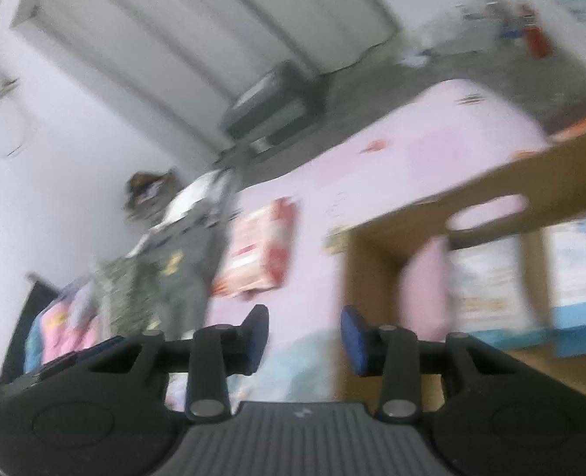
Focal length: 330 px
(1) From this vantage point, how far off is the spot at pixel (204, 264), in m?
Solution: 0.696m
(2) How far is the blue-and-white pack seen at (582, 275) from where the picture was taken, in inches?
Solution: 8.0in
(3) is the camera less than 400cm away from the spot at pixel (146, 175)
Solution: yes
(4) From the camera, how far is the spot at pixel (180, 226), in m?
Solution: 0.818m
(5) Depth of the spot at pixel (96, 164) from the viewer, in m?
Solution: 2.770m
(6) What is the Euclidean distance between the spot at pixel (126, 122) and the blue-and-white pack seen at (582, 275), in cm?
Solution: 301.3cm
